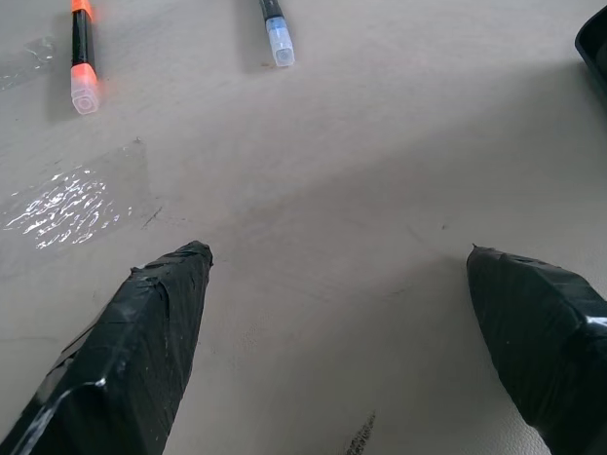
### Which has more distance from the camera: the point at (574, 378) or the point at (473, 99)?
The point at (473, 99)

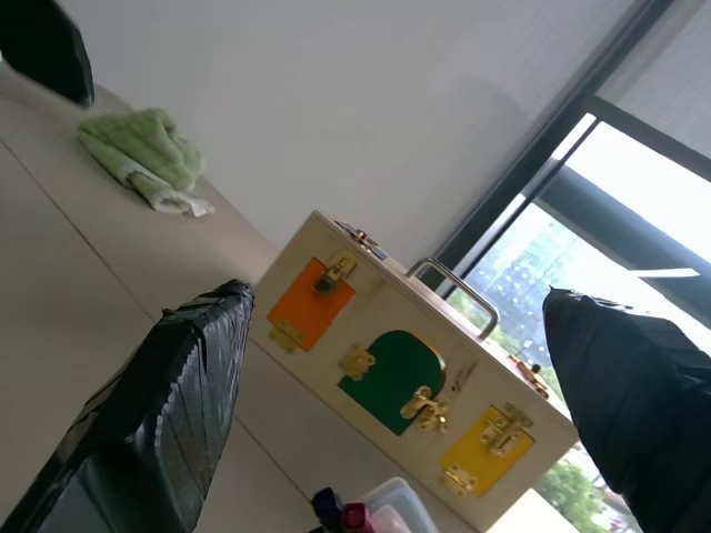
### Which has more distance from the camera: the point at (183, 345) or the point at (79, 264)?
The point at (79, 264)

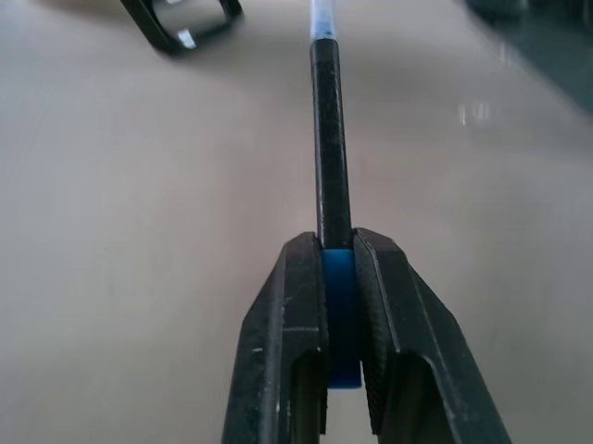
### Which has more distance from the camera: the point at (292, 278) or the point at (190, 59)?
The point at (190, 59)

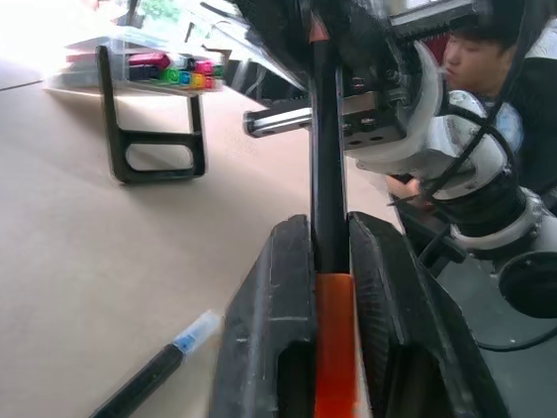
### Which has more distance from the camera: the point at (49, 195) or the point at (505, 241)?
The point at (505, 241)

